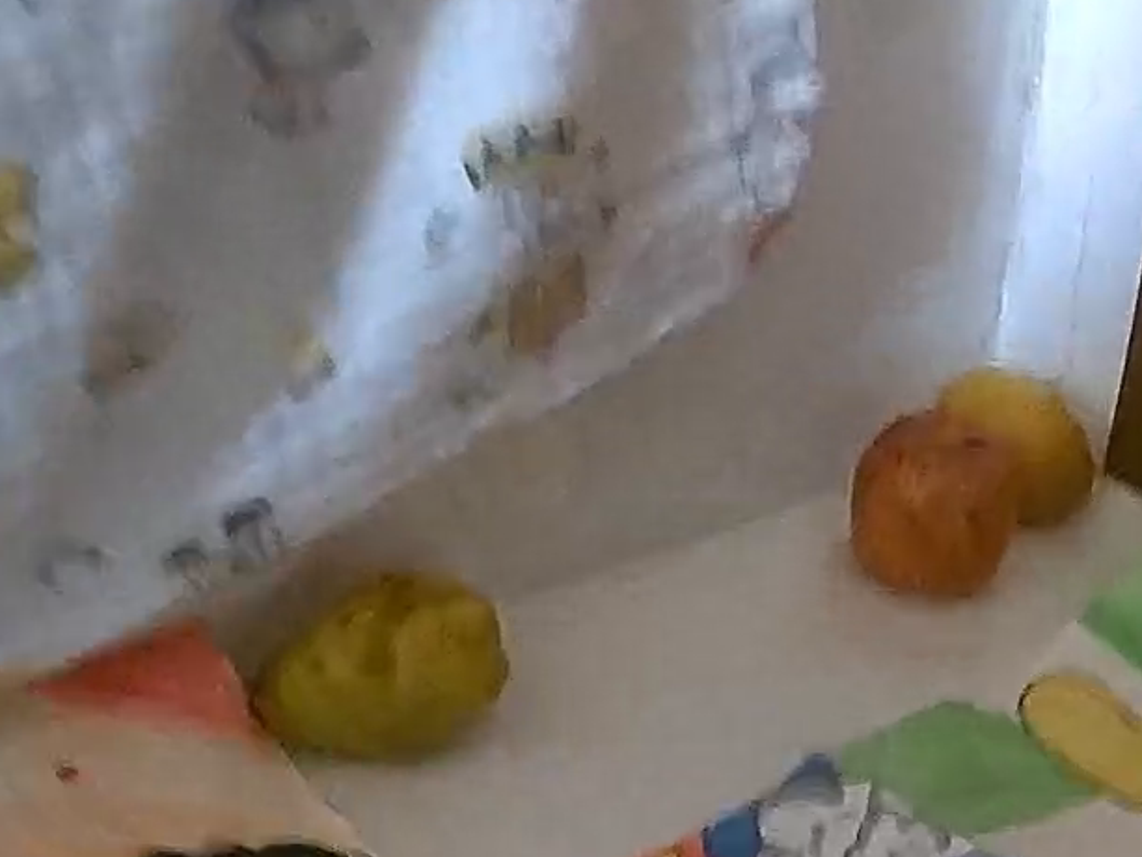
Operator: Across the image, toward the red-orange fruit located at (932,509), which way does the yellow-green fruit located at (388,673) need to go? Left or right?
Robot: right
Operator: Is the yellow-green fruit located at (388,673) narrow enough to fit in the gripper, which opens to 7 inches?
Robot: yes
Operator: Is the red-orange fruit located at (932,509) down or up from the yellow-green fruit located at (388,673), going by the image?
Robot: up
